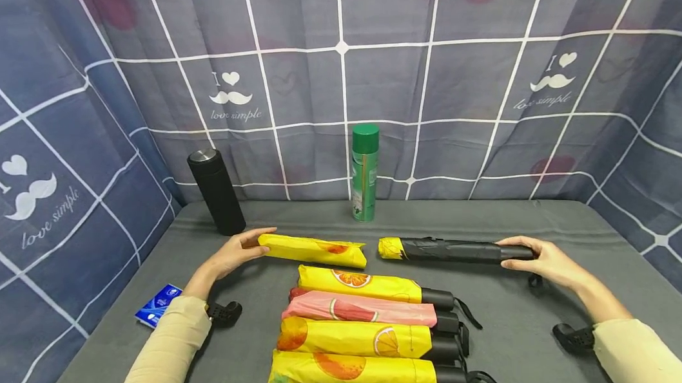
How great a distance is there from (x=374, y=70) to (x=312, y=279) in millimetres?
441

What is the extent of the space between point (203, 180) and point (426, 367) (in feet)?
1.671

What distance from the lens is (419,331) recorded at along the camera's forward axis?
0.441 meters

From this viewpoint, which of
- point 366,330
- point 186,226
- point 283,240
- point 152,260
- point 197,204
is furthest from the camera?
point 197,204

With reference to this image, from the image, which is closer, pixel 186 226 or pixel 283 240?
pixel 283 240

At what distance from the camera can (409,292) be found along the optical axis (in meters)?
0.507

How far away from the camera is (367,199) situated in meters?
0.661

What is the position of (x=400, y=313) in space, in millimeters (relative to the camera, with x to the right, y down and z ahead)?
(91, 210, 473)

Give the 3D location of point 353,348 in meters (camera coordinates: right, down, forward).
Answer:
(0.017, 0.250, 0.435)

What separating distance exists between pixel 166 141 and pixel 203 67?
237 mm

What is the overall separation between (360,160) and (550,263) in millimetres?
365

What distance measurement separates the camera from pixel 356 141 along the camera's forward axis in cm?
57.4

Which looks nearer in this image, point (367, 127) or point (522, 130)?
point (367, 127)

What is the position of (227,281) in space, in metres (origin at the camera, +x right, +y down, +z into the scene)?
(-0.222, 0.196, 0.572)

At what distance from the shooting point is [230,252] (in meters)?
0.522

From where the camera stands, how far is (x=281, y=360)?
1.389 ft

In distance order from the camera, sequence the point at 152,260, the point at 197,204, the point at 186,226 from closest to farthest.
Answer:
the point at 152,260 → the point at 186,226 → the point at 197,204

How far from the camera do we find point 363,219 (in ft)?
2.276

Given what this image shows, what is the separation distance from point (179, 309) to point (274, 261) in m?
0.206

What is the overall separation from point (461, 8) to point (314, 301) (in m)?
0.583

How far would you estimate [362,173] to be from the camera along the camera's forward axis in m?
0.610

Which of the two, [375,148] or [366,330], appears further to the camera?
[375,148]

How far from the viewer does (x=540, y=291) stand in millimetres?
558
